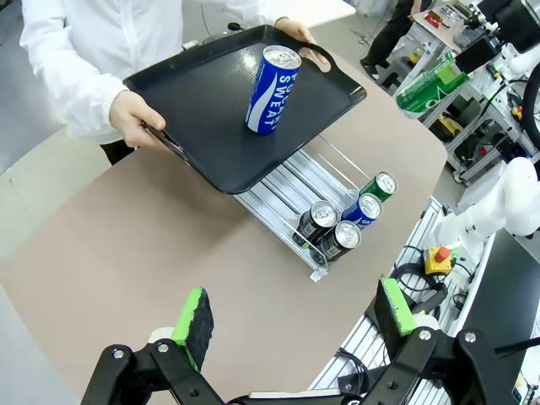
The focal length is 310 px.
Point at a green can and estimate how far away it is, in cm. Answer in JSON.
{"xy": [383, 185], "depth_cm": 56.7}
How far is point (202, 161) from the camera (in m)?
0.454
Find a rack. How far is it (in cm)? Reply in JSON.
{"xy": [317, 173], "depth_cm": 71.2}
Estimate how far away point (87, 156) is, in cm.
148.4
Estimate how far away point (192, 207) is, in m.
0.602
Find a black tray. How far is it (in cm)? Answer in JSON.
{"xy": [199, 89], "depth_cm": 52.6}
